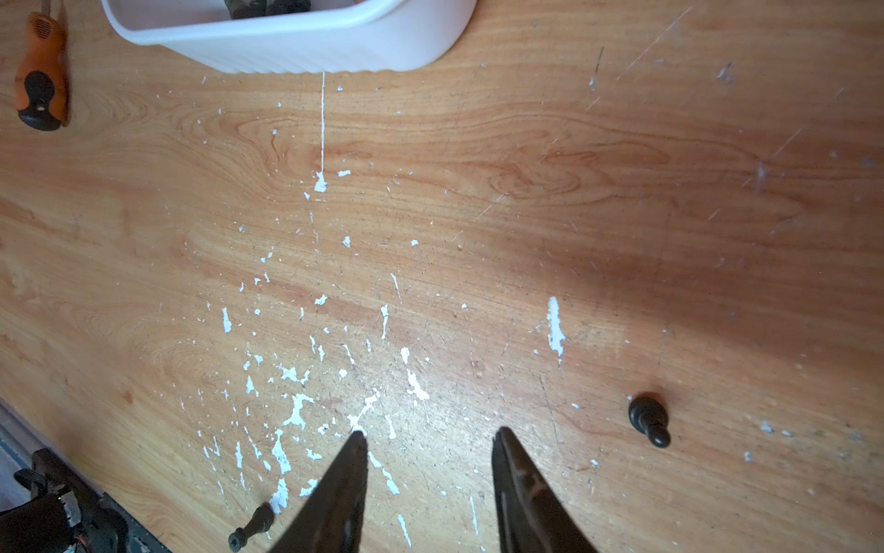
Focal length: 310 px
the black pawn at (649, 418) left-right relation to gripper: right
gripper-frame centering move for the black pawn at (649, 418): 9.7cm to the right / 3.0cm down
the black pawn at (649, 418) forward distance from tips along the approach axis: 3.5cm
